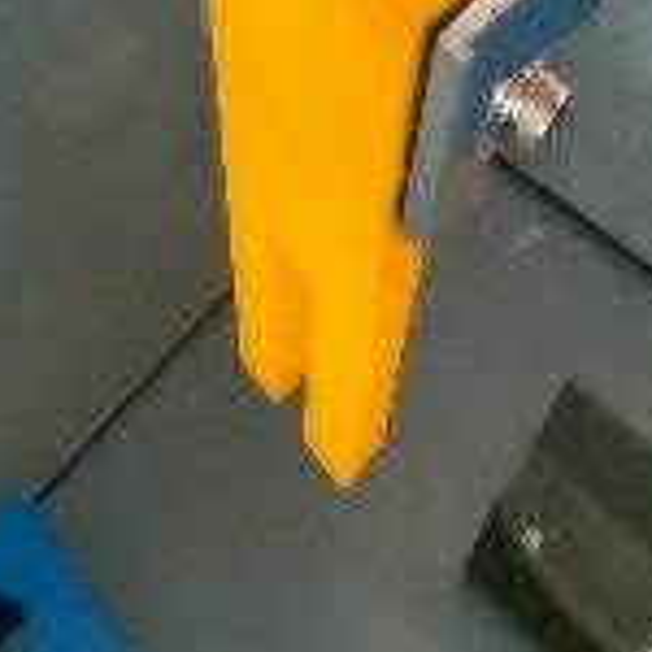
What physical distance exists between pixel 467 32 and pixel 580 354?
1.337 feet

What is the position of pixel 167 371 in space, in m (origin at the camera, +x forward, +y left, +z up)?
(0.460, 0.108, -0.023)

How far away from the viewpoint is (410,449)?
0.444 metres

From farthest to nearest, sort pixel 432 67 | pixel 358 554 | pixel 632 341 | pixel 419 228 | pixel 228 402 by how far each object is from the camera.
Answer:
pixel 632 341 > pixel 228 402 > pixel 358 554 > pixel 419 228 > pixel 432 67

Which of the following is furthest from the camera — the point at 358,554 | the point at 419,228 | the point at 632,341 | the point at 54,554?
the point at 632,341

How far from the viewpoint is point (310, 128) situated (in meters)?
0.139

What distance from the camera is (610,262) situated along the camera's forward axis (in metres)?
0.513

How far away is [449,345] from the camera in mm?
479

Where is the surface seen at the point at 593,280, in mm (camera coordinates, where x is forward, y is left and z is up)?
(506, -194, 26)

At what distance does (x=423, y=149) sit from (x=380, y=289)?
0.041m

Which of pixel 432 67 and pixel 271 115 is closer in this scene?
pixel 432 67

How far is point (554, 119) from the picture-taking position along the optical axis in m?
0.106

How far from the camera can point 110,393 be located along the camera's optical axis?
0.438 meters

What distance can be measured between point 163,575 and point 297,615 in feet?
0.264

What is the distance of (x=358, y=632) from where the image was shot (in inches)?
15.62

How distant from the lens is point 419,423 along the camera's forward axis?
0.453m

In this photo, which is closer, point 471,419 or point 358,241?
point 358,241

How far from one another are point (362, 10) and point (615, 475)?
366 millimetres

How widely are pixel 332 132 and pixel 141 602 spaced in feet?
1.055

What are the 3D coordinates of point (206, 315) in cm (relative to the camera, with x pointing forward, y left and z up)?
(47.9, 8.4, 0.6)

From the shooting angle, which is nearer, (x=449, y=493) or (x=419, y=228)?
(x=419, y=228)

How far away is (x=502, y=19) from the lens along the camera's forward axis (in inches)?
4.02

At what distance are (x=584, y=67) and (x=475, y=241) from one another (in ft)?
0.421
